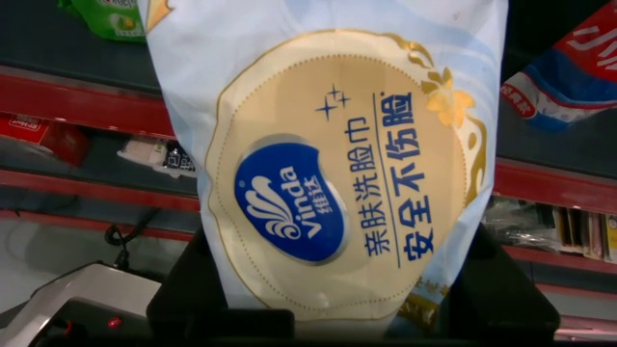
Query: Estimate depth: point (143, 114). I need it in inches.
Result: Around 11.0 inches
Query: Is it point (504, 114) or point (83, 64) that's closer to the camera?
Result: Point (83, 64)
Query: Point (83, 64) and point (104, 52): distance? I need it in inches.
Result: Around 0.8 inches
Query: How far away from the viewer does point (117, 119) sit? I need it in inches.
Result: Around 11.1 inches
